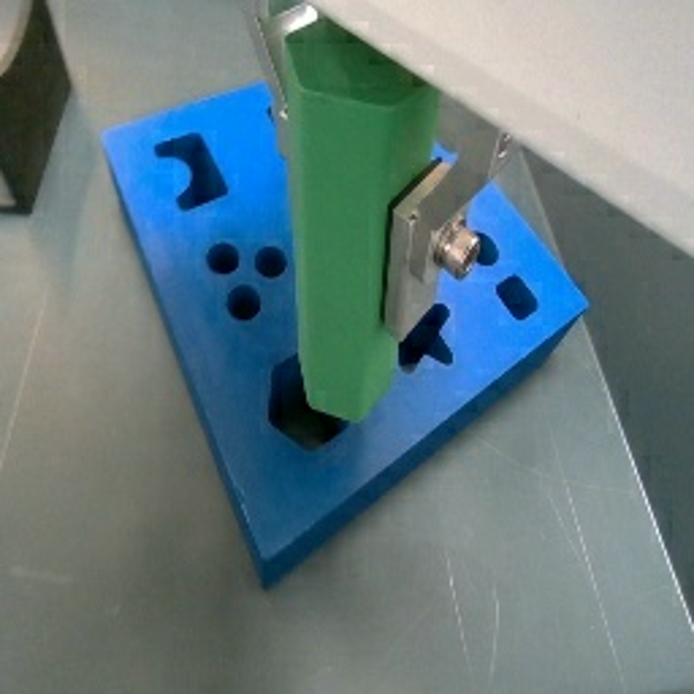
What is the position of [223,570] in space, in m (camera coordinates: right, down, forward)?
(-0.059, 0.086, 0.216)

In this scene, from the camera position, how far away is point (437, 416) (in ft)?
0.706

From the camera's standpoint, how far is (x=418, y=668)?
21.0 centimetres

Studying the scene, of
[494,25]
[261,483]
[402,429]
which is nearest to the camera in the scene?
[494,25]

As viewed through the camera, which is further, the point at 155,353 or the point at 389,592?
the point at 155,353

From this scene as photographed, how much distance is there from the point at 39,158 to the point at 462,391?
1.039ft

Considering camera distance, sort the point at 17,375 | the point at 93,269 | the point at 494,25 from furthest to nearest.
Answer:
the point at 93,269, the point at 17,375, the point at 494,25

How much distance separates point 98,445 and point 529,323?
0.252 m

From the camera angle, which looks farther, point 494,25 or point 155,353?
point 155,353

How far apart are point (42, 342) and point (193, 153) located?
13.0 cm

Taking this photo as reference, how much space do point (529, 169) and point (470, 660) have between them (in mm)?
323

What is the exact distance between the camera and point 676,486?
10.04 inches

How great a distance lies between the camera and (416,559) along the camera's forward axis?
232 mm

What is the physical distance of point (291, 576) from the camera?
0.219m

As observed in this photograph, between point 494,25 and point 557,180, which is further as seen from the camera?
point 557,180

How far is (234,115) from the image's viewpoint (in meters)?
0.290

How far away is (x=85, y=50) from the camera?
37.5cm

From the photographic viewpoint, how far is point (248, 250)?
0.241 m

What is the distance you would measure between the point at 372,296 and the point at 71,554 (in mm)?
186

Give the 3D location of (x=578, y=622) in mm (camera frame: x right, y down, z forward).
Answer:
(132, 114, 231)

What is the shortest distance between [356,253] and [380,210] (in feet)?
0.041

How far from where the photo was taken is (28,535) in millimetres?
209

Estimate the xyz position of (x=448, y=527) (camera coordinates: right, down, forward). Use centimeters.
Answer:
(6.3, 7.8, 24.2)
